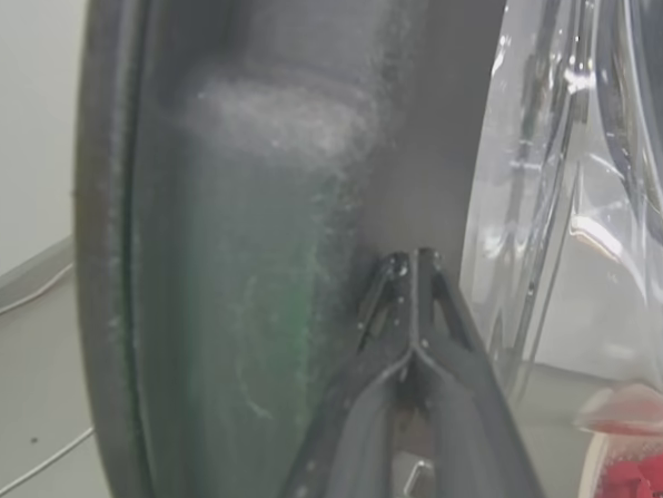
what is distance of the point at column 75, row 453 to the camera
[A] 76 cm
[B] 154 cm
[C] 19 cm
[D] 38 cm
A
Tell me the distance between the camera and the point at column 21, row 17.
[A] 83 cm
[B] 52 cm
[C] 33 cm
A
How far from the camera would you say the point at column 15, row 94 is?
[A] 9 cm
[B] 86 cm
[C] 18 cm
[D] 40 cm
B
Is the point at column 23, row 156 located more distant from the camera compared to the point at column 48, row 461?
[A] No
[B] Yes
B
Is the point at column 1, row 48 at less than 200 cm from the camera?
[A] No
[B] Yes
B
